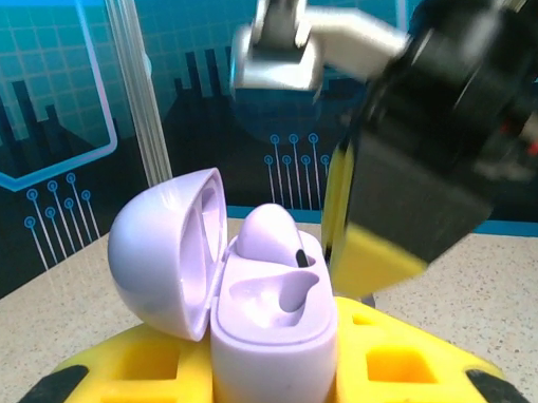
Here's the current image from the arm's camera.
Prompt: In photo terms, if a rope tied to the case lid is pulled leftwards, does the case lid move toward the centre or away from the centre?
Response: away from the centre

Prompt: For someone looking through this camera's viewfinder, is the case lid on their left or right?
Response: left

